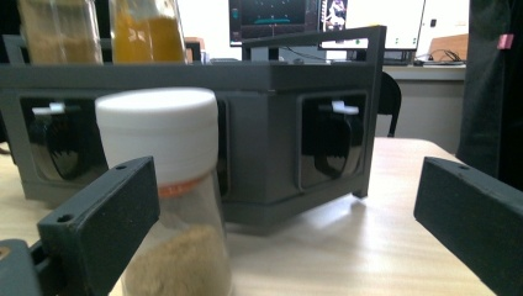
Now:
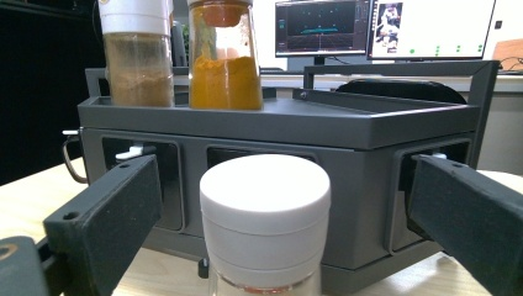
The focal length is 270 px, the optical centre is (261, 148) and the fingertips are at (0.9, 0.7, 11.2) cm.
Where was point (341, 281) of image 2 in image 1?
[257, 216]
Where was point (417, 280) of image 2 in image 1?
[332, 219]
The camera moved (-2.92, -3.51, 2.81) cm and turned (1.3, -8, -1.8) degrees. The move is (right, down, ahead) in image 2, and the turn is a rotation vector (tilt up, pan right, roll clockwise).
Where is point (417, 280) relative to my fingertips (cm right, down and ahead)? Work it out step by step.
In image 1: (332, 219)
Lens distortion: small
Without the rotation = (332, 219) rotated by (-1.3, 8, 1.8) degrees = (372, 232)
Shift in y = 232 - 280 = -48 px
Pixels from centre = 232 - 148 = 84 px
Depth = (focal length * move down - pixels from centre * move ahead) / shift = (270 * (-3.51) - 84 * 2.81) / (-48) = (-947.7 - 236.04) / (-48) = -1183.74 / (-48) = 24.7 cm
Right of the camera ~ 14.5 cm
Down from the camera ~ 12.2 cm
From the fingertips = (right, down, depth) - fingertips = (14.5, 12.2, 24.7) - (0.9, 0.7, 11.2) = (13.6, 11.5, 13.5) cm
Would closing now pinch that exact spot? no
